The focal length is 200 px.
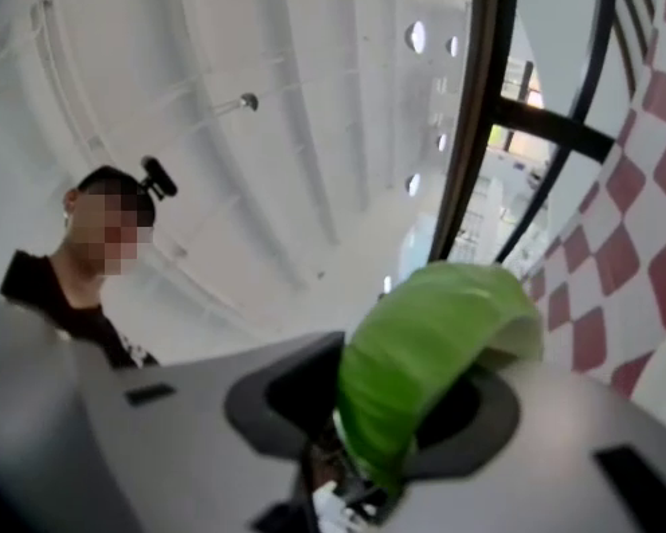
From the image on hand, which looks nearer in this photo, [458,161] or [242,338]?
[458,161]

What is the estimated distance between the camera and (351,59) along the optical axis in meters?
2.554

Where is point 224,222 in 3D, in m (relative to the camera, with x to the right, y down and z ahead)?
(-1.514, -0.571, 2.679)

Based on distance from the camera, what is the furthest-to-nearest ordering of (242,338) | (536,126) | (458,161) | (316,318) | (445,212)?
(316,318) → (242,338) → (445,212) → (458,161) → (536,126)

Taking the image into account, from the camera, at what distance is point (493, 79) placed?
7.36 inches

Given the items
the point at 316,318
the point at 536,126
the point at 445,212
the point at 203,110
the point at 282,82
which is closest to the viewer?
the point at 536,126

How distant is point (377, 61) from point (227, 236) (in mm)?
4351

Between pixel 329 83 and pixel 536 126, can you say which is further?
pixel 329 83

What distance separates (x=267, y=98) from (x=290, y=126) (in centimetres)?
58.9

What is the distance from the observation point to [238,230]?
9.563 feet

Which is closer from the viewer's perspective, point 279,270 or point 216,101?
point 216,101

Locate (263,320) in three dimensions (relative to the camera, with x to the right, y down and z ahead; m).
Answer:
(-1.361, 1.060, 3.989)

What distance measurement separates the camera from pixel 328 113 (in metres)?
2.984

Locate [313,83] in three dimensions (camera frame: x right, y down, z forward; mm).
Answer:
(-435, -2824, 2451)

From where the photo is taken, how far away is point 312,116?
9.133 ft

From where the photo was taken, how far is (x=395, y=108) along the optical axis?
385.1 cm

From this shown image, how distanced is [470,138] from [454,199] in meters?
0.169

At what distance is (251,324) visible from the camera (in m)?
3.708

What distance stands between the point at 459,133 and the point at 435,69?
6028mm

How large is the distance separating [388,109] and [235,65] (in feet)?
11.763

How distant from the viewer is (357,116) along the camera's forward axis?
3.465 metres

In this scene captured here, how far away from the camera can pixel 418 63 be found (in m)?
3.257

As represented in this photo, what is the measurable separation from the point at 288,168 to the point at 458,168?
3.218 meters
